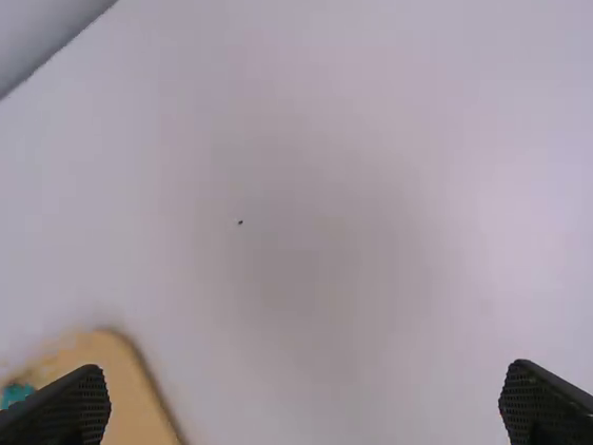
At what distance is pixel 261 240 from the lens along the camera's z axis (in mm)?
272

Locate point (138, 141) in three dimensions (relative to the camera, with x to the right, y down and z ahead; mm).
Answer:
(-112, -57, 294)

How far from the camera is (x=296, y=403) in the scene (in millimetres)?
272

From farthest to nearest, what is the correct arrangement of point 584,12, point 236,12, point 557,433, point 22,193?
point 22,193 > point 236,12 > point 584,12 > point 557,433

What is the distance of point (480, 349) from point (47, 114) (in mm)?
344

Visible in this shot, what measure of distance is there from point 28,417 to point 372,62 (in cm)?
23.7

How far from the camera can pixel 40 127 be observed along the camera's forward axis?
0.317 m

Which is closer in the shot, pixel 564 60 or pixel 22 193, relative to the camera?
pixel 564 60

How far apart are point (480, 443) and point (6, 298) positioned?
14.50 inches

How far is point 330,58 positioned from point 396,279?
0.463 feet

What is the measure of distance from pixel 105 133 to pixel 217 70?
0.097 meters

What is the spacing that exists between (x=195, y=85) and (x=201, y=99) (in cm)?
1.0

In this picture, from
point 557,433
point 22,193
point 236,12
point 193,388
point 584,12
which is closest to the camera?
point 557,433

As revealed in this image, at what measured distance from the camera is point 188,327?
29.1cm

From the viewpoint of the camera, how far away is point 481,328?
23.7cm

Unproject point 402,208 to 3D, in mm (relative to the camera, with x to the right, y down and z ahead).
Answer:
(64, -8, 246)

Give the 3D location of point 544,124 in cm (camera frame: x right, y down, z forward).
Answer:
(13.6, -5.3, 22.3)

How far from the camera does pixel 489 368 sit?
0.778ft

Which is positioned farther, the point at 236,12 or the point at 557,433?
the point at 236,12

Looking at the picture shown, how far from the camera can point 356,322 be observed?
25.7 centimetres

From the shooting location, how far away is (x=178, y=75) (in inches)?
11.12

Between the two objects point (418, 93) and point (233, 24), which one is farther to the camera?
point (233, 24)

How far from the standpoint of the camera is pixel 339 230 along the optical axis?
0.257 m
